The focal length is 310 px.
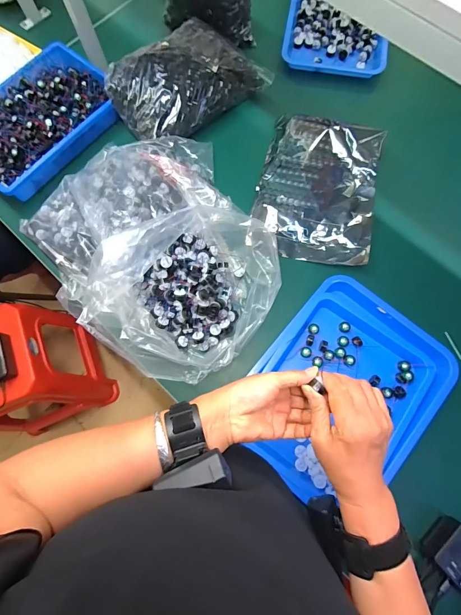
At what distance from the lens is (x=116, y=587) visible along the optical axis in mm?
168

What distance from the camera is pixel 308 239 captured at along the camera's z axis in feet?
2.234

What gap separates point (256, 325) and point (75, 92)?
2.273 ft

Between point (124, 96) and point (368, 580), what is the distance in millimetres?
909

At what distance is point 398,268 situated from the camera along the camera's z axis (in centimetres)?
77.0

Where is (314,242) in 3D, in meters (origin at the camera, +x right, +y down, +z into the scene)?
(0.182, -0.141, 0.679)

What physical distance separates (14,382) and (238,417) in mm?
832

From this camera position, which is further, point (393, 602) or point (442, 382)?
point (442, 382)

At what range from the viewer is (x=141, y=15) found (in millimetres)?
923

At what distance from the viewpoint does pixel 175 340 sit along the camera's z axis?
601 millimetres

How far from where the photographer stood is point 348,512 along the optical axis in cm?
31.8

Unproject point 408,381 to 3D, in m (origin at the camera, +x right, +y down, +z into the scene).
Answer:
(0.333, 0.139, 0.588)

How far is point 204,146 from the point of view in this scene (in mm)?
750

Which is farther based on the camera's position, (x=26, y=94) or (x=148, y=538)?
(x=26, y=94)

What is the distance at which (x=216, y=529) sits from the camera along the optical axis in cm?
23.8

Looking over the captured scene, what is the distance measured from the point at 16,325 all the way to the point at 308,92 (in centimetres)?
104.1

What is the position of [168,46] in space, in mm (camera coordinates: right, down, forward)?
(-143, -601, 722)

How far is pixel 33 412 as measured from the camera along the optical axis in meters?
1.309

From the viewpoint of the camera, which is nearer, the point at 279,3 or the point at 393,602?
the point at 393,602

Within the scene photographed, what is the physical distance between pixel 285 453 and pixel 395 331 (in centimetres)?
31.7

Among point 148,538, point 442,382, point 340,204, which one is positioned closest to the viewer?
point 148,538

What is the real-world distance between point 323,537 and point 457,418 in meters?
0.523

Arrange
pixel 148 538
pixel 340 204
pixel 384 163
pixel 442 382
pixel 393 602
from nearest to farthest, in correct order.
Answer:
pixel 148 538 → pixel 393 602 → pixel 442 382 → pixel 340 204 → pixel 384 163
